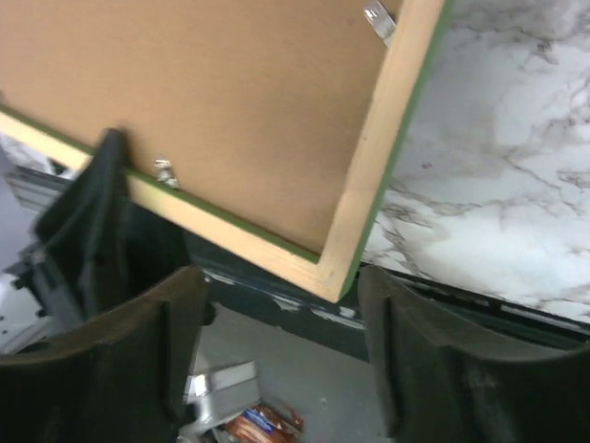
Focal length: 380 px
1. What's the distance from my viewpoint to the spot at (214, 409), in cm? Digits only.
18
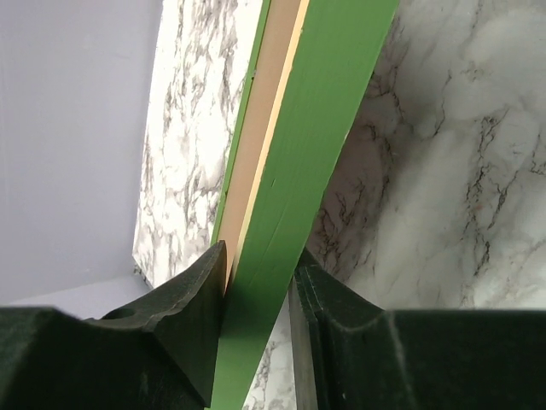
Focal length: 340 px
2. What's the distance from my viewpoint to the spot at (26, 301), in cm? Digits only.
71
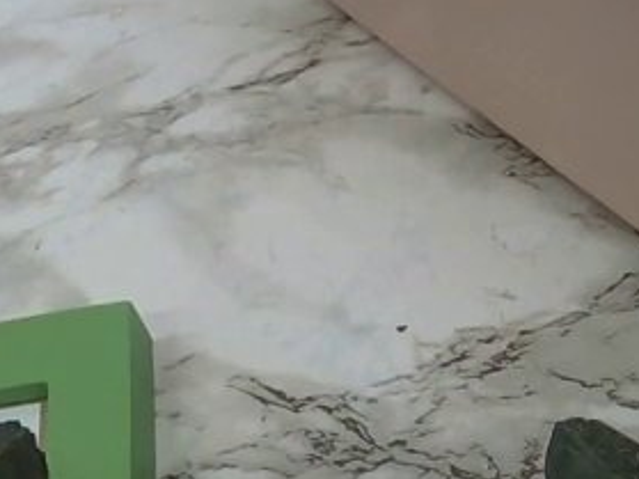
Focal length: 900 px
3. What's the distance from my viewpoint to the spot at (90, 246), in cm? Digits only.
26
